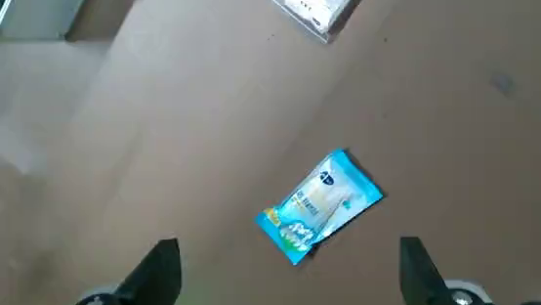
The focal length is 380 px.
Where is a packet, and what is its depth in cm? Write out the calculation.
Position in the image: (335, 192)
Opposite edges: (276, 243), (360, 171)
Span in pixels = sqrt((360 - 276)^2 + (243 - 171)^2) = 111 px
Actual span: about 17.1 cm
Distance = focal length * actual span / span in pixels = 380 * 17.1 / 111 = 58.5 cm
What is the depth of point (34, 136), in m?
0.649
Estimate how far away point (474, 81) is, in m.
0.488
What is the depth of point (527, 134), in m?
0.486
